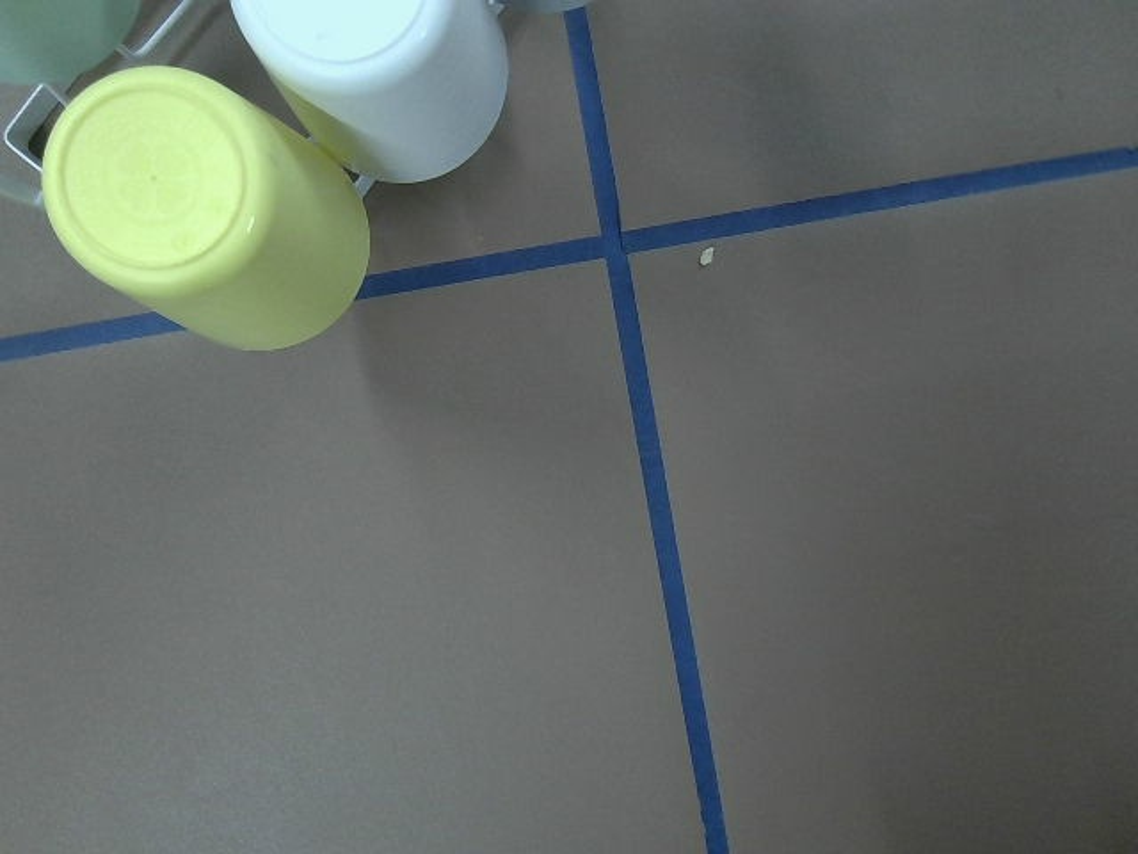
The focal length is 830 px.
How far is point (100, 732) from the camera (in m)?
0.37
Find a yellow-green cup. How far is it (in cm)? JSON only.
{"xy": [187, 200], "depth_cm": 20.3}
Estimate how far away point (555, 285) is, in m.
0.36
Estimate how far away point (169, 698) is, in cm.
36.7
